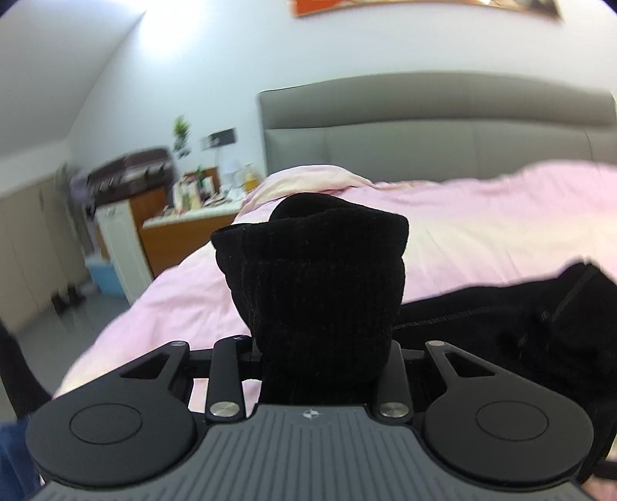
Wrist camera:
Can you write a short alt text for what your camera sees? A gripper holds a bunched-up piece of black fabric in front of a bed with a grey headboard.
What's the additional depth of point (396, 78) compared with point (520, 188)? Around 0.280 m
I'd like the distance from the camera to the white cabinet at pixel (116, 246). Around 1.477 m
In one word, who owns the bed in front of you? Unknown
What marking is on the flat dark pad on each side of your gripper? A thin oval outline
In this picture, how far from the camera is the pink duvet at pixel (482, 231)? Around 0.561 m
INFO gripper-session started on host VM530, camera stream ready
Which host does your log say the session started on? The log says the session started on host VM530.
